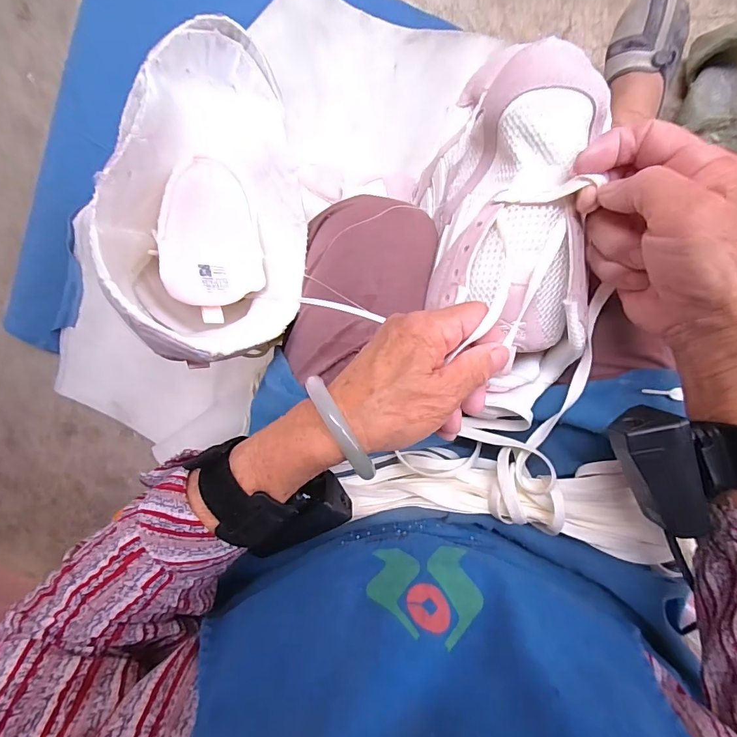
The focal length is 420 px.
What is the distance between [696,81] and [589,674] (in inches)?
30.29

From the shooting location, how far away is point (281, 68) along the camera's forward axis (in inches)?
25.60

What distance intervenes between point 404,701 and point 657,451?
0.570ft

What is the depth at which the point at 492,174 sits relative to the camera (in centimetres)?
28.2

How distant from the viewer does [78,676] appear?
189 millimetres

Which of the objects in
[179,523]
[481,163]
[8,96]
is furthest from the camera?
[8,96]

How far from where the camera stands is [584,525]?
0.30 metres

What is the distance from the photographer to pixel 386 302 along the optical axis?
0.29m

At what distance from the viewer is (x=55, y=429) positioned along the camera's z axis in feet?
2.56

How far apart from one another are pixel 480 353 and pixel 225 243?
0.22m

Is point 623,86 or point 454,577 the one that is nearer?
point 454,577

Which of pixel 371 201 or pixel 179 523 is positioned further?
pixel 371 201

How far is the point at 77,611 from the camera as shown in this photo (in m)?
0.20

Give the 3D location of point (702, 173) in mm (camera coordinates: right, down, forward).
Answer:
(159, -93, 208)

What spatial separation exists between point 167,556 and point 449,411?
166 millimetres

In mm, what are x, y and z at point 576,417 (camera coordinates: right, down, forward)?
(141, 34, 291)

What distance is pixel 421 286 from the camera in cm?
30.3

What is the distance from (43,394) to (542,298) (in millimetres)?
923

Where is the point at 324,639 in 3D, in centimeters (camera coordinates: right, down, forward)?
(-2.2, 13.4, 20.4)

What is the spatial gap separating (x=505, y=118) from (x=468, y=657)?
0.29 metres

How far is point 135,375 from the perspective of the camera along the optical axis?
732mm

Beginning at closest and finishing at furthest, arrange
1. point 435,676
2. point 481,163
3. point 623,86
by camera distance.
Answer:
point 435,676, point 481,163, point 623,86

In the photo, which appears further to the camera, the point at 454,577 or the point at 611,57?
the point at 611,57
